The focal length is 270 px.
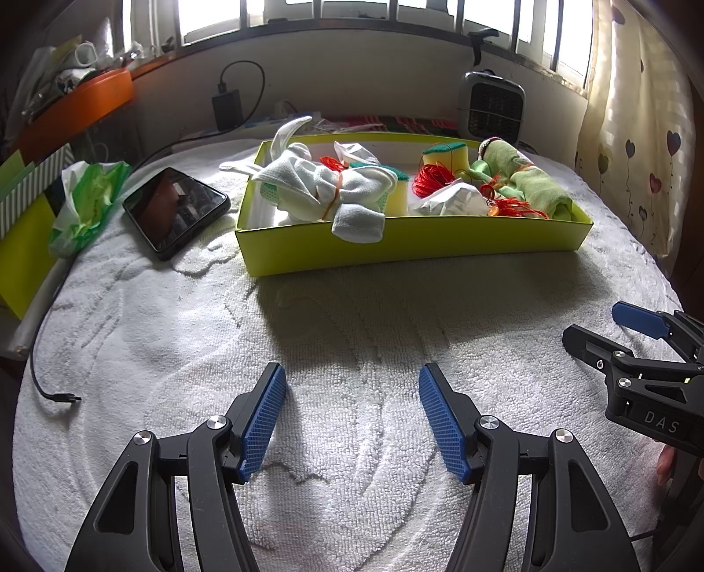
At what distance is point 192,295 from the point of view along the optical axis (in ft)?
0.497

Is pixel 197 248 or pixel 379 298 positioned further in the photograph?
pixel 197 248

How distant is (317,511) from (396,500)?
32 mm

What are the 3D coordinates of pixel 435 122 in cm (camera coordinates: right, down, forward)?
(17.1, -35.7, 44.5)

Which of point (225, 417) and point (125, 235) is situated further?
point (125, 235)

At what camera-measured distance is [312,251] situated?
144 millimetres

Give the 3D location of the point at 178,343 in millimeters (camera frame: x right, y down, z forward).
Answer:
(-96, 25, 128)

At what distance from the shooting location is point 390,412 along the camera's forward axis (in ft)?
0.364

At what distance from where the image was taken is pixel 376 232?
129mm

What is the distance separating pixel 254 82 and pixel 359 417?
0.556m

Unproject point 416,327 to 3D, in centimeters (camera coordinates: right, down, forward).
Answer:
(3.4, 1.5, 13.8)

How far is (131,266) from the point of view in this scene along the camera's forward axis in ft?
0.544

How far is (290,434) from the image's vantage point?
0.341 ft

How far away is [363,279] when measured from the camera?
157 mm

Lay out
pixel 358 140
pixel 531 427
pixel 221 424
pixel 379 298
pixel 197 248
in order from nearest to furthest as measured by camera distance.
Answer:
1. pixel 221 424
2. pixel 531 427
3. pixel 379 298
4. pixel 197 248
5. pixel 358 140

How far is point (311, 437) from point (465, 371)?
8.0cm

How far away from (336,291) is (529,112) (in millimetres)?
667

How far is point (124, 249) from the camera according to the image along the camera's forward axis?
17.9cm

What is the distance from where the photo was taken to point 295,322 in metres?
0.140

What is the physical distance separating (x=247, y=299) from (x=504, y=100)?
0.462 metres

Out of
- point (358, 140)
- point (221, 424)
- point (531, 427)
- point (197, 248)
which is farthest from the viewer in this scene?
point (358, 140)

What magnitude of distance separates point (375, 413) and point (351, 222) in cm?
8.9

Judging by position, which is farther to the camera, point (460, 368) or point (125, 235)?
point (125, 235)
